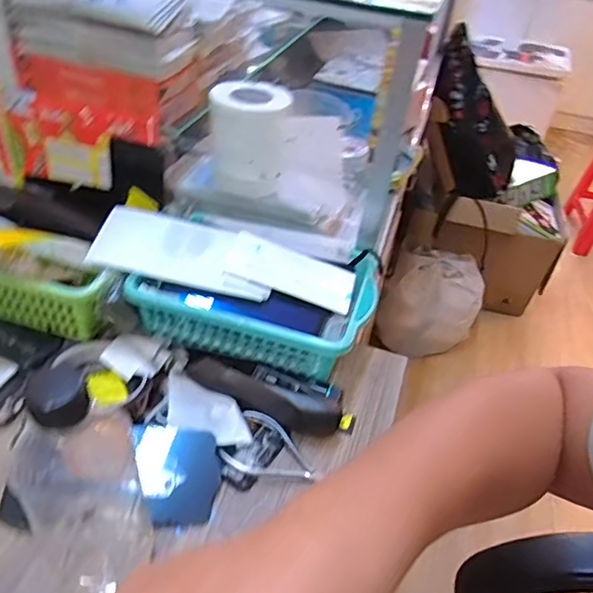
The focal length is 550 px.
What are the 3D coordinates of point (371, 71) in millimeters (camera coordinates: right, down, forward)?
(142, -429, 1043)

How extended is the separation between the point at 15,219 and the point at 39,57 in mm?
171

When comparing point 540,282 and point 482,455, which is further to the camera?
point 540,282

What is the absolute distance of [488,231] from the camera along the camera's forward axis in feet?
4.83

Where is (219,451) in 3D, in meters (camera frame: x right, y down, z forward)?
(-0.063, 0.126, 0.446)

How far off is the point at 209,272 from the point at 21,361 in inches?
7.43

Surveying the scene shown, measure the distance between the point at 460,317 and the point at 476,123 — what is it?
508mm

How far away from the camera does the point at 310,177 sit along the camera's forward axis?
1.863 feet

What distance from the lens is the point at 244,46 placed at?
82.7 centimetres

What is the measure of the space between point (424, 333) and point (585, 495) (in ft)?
3.79

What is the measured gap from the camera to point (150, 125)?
1.875 feet

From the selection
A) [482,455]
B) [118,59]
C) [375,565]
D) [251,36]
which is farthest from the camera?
[251,36]

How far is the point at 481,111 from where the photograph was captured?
1.41m

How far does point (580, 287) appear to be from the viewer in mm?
1849

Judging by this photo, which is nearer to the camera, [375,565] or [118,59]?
[375,565]

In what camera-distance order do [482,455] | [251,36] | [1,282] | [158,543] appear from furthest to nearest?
[251,36], [1,282], [158,543], [482,455]

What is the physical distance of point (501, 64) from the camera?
8.209 feet

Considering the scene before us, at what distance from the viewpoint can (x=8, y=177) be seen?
659 mm

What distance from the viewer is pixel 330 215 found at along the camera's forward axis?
0.60 meters

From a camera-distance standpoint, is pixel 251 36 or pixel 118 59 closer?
pixel 118 59

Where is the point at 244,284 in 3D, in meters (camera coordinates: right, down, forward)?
(-0.049, -0.011, 0.516)

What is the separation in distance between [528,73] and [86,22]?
247.3 cm

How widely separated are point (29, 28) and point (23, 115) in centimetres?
9.1
